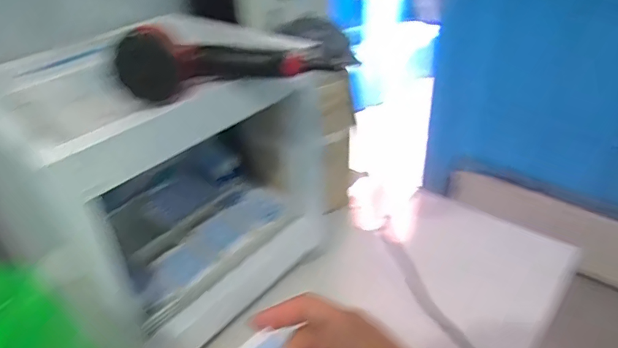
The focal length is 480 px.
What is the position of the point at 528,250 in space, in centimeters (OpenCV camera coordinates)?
(40.3, 14.0, 88.2)

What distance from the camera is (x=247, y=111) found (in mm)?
534

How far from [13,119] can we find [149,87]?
20.2cm

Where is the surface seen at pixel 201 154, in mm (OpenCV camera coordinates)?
(-187, -34, 834)

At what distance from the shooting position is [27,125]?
56.5 cm

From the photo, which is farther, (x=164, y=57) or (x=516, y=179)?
(x=516, y=179)

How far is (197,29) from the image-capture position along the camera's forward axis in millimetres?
689

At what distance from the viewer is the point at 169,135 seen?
1.780 ft

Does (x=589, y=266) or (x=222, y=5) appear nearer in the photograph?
(x=222, y=5)

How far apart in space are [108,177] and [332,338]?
35.6 centimetres

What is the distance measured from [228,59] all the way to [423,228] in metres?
0.599

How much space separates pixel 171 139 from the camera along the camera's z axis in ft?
1.784

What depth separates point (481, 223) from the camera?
882 millimetres

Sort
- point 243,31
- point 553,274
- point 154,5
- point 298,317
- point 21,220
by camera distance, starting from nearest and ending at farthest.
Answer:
point 298,317 → point 21,220 → point 243,31 → point 154,5 → point 553,274

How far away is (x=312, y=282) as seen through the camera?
78.6 cm

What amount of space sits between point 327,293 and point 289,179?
0.654 feet

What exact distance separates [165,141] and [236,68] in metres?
0.125

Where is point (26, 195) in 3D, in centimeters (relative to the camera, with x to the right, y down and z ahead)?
(-35.0, 2.7, 59.4)

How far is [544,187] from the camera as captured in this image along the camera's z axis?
6.206 feet

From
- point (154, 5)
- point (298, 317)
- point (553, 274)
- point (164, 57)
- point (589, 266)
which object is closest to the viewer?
point (298, 317)

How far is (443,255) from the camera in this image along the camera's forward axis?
3.206 ft

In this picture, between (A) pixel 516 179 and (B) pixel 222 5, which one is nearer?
(B) pixel 222 5

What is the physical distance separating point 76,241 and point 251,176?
12.77 inches
